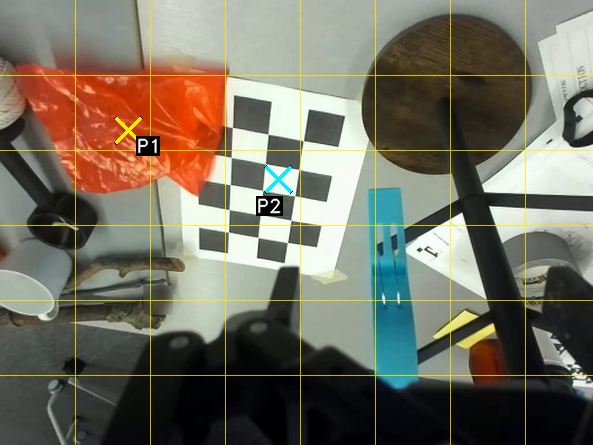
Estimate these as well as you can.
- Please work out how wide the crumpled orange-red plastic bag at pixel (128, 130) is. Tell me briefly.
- My estimate is 18.6 centimeters.
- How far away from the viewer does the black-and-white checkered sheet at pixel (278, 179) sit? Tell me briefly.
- 55.1 centimeters from the camera.
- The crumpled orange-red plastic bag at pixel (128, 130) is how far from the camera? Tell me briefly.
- Looks like 49.3 centimeters.
